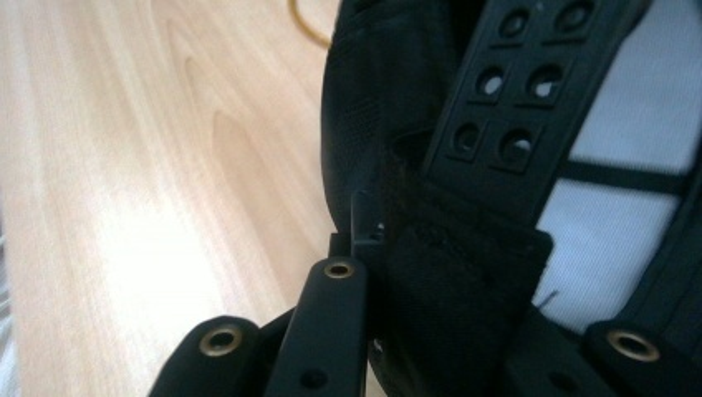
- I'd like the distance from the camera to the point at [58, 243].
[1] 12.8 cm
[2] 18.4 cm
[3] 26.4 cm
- 2
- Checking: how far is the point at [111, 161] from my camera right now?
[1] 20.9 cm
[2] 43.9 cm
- 1
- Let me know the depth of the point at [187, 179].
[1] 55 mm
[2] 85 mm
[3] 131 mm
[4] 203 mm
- 4
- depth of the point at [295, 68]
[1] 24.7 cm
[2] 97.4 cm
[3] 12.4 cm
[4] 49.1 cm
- 1
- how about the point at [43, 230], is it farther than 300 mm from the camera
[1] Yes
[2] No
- 2
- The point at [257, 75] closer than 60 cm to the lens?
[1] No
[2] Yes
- 2
